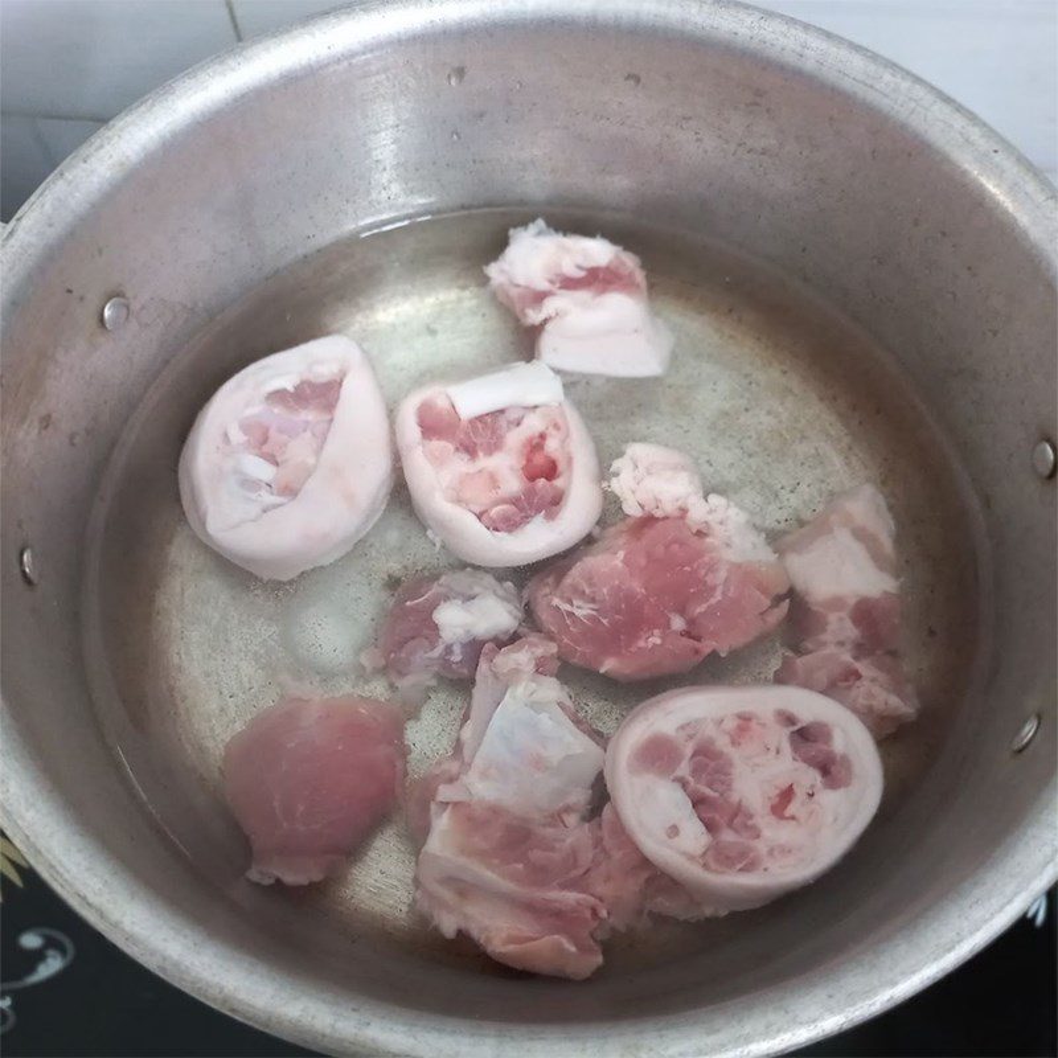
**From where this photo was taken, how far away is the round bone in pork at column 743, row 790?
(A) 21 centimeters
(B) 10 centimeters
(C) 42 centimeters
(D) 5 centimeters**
C

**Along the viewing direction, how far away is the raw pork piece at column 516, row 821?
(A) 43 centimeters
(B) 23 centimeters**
A

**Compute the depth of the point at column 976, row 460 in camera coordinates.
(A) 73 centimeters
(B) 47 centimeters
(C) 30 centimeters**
B

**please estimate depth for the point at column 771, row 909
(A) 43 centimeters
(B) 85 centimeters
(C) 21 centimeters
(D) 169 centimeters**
A

